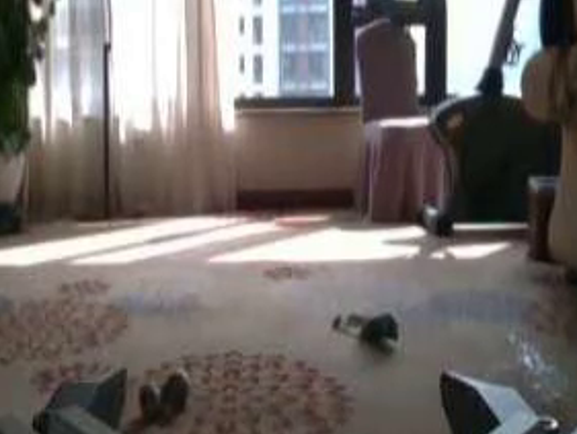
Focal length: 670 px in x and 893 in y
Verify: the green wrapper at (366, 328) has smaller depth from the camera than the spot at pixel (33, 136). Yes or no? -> Yes
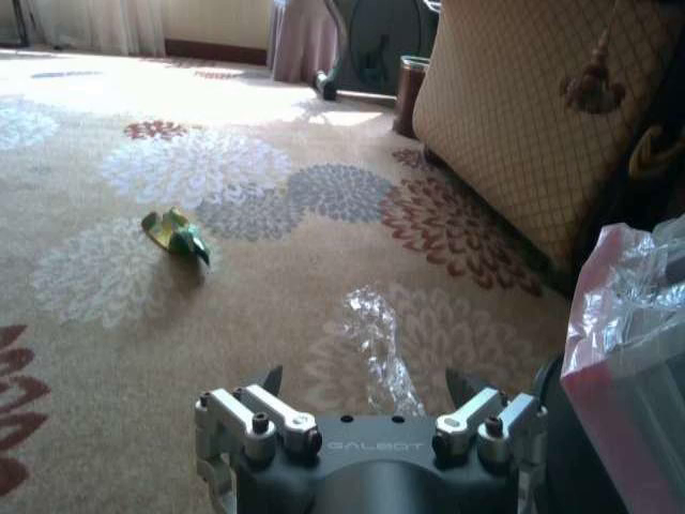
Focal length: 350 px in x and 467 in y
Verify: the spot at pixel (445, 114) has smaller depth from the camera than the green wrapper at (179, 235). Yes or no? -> No
